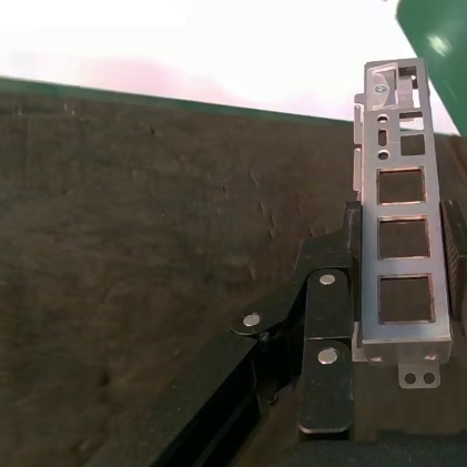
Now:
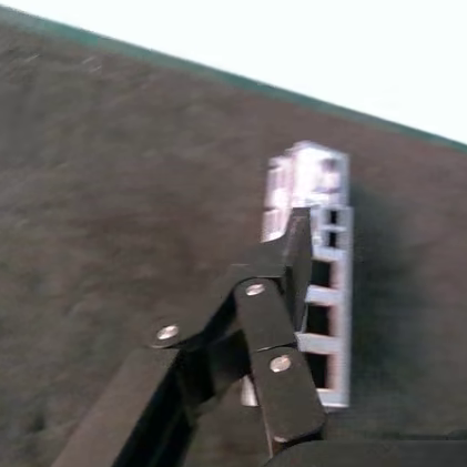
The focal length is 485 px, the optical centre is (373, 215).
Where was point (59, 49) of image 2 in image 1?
[40, 102]
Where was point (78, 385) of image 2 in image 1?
[126, 350]
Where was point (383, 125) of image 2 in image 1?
[316, 121]
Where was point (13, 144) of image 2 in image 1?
[26, 181]
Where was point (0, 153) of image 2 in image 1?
[18, 190]
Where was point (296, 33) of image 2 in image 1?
[223, 62]
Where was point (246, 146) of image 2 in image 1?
[210, 155]
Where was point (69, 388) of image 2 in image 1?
[120, 353]
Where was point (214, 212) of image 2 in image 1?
[197, 209]
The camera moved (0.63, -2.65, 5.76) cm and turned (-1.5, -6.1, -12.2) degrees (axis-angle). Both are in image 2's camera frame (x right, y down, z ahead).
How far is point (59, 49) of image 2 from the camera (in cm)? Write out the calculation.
In image 1: (40, 102)
Lens distortion: small
Corrected for the turn = (40, 102) rotated by (1.5, 6.1, 12.2) degrees = (139, 37)
Disparity in x = 139 − 59 = 80 px
Pixels from centre = 139 − 373 = -234 px
Depth = (focal length × move right − pixels from centre × move ahead) / disparity = (485 × 0.63 − (-234) × 5.76) / 80 = (305.55 − (-1347.84)) / 80 = 1653.39 / 80 = 20.7 cm
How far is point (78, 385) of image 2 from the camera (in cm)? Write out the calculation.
In image 1: (126, 350)
Lens distortion: small
Corrected for the turn = (126, 350) rotated by (1.5, 6.1, 12.2) degrees = (169, 283)
Disparity in y = 283 − 385 = -102 px
Pixels from centre = 283 − 215 = 68 px
Depth = (focal length × move down − pixels from centre × move ahead) / disparity = (485 × (-2.65) − 68 × 5.76) / (-102) = (-1285.25 − 391.68) / (-102) = -1676.93 / (-102) = 16.4 cm
